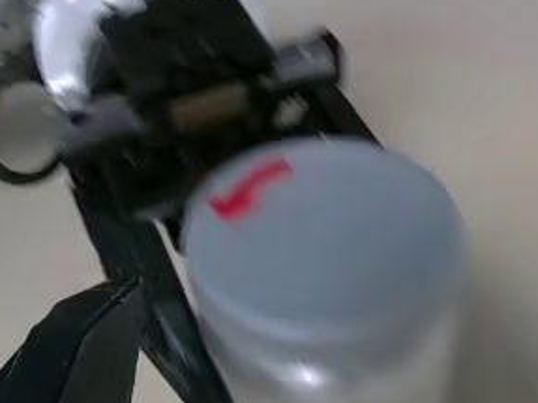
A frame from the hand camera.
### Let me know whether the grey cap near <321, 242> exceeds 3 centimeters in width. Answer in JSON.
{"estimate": true}

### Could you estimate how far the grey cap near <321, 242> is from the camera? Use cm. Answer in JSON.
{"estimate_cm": 12.9}

